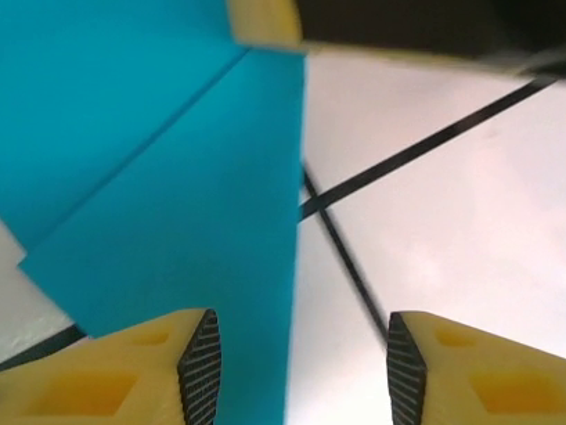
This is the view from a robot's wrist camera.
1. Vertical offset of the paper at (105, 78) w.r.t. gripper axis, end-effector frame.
Up: 2.2 centimetres
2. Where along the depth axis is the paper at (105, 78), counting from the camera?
14.5 centimetres
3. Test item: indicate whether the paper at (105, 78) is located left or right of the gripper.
Left
